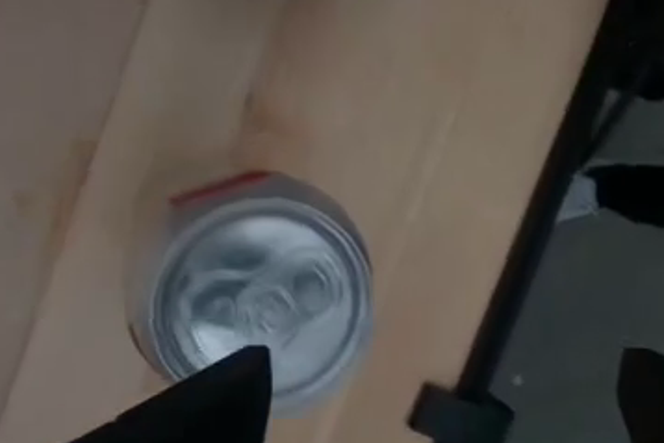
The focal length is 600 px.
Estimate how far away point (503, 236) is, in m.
0.31
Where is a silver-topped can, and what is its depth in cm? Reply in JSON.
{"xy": [255, 297], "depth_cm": 14.3}
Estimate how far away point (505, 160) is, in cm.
30.1
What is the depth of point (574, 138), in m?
0.31
